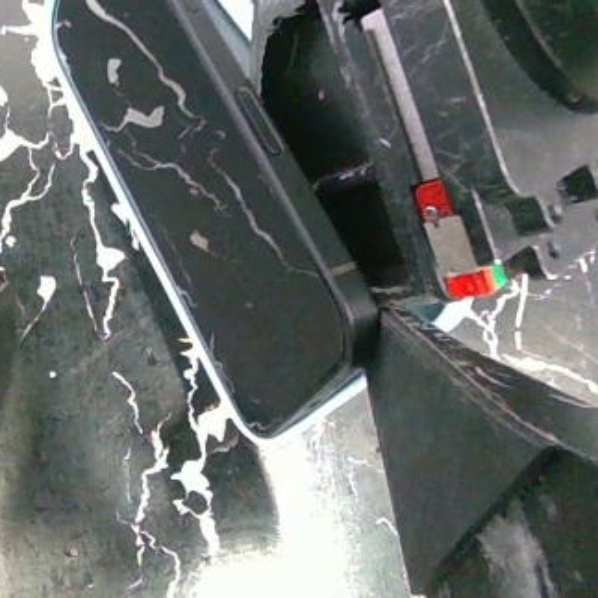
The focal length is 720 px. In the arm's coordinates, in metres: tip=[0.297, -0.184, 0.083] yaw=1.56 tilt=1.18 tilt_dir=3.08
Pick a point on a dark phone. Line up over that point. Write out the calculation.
Dark phone: pixel (269, 289)
Where the gripper would land: (158, 359)
Error right in the picture ≈ 0.017 m
Error up in the picture ≈ 0.007 m
Picture right, in the arm's axes = (cos(yaw), sin(yaw)) = (cos(1.56), sin(1.56)) = (0.011, 1.000)
Picture up, in the arm's axes = (-sin(yaw), cos(yaw)) = (-1.000, 0.011)
Move = error right × picture right + error up × picture up = 0.017 × (0.011, 1.000) + 0.007 × (-1.000, 0.011) = (-0.007, 0.017) m
New position = tip + move = (0.297, -0.184) + (-0.007, 0.017) = (0.290, -0.167) m
Distance to move = √((-0.007)² + 0.017²) = 0.018 m
Already lined up (within 0.02 m)? 0.018 < 0.02, so yes
